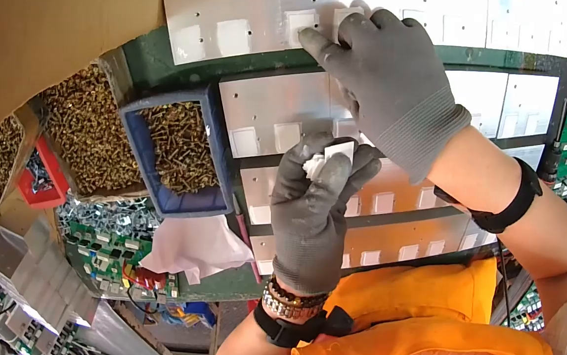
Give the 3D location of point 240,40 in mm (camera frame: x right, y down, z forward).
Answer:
(-40, -123, 254)

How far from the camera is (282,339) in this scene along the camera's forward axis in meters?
0.292

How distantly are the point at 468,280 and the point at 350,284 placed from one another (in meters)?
0.192

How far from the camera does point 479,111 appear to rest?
0.288 metres

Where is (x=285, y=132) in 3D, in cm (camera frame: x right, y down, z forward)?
(0.2, -4.6, 30.9)

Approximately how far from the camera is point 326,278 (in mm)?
270

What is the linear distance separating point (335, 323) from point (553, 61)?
448 mm

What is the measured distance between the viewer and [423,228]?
0.395m

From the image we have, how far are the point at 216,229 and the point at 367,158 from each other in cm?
24.5

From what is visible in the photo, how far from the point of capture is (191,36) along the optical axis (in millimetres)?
250

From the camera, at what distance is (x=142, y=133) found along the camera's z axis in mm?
301

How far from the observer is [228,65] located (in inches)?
11.49

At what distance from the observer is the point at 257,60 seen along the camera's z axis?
289 millimetres

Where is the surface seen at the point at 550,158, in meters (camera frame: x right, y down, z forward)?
(0.405, -0.021, 0.328)

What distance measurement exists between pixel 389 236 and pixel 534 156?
0.248 m

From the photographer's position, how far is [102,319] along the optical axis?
64.6cm
